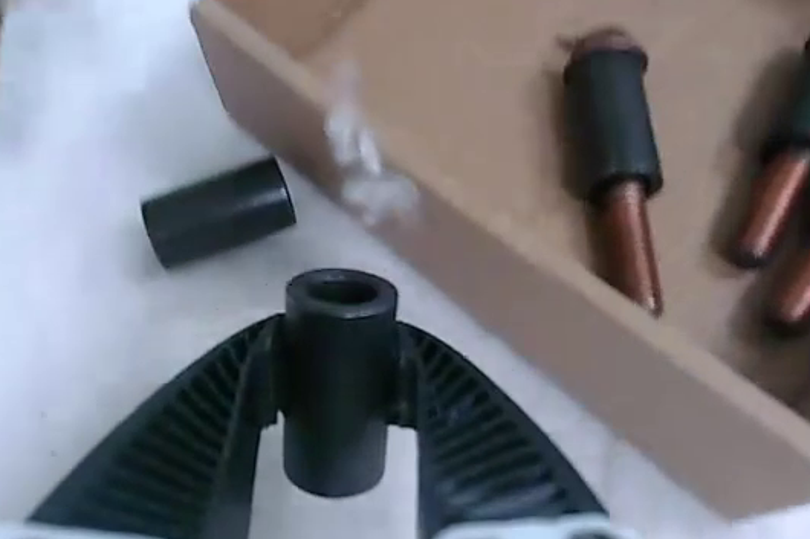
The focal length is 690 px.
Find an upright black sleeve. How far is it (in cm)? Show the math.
Position in the image: (338, 382)
Edge pixels: (341, 269), (341, 497)
Apparent size = 497 - 269 = 228 px
Real size: about 3.9 cm
Distance from the camera = focal length * real size / apparent size = 690 * 3.9 / 228 = 11.8 cm
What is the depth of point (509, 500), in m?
0.084
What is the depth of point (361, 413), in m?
0.115
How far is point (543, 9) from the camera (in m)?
0.200
